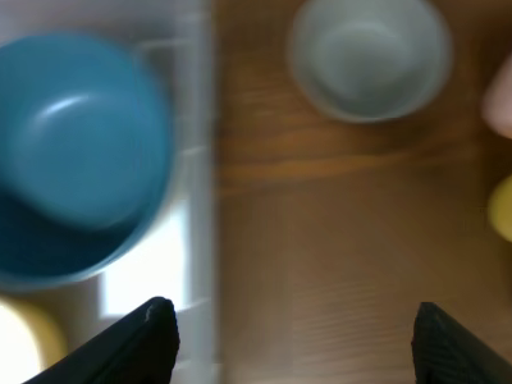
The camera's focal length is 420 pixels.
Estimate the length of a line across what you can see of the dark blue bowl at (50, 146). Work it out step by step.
Physical span ≈ 16.7 cm
Edge pixels: (26, 37), (72, 280)
Apparent span = √((72 − 26)² + (280 − 37)²) = 247 px
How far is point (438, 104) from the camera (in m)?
0.36
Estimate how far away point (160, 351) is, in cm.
8.5
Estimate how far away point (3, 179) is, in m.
0.31
